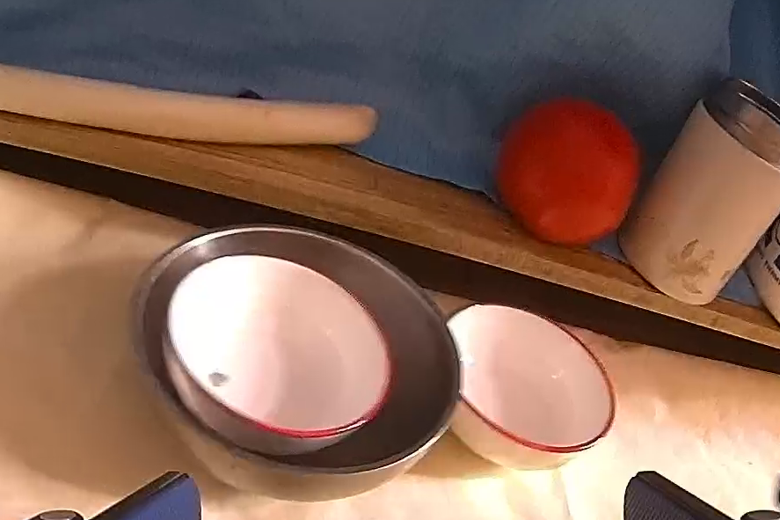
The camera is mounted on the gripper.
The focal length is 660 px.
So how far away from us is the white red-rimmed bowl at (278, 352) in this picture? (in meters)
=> It's roughly 0.261m from the lens.
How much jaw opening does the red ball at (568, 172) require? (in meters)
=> It's about 0.069m across.
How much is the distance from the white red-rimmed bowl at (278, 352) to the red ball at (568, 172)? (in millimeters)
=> I'd say 151mm.
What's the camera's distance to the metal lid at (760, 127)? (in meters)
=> Approximately 0.262m.
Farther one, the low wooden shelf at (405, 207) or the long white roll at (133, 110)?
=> The low wooden shelf is more distant.
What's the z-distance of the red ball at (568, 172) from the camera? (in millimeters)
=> The depth is 289mm.
